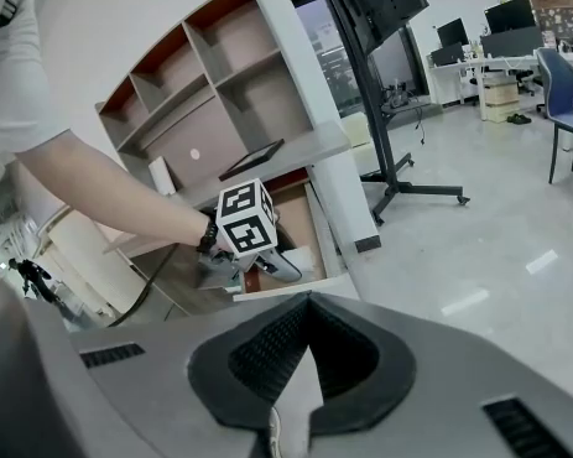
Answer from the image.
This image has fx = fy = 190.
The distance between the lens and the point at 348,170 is 73.2cm.
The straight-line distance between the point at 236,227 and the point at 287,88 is 59.6cm.
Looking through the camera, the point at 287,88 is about 55.8cm away.
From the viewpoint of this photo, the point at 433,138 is 155.6cm away.
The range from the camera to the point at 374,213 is 104.7cm.
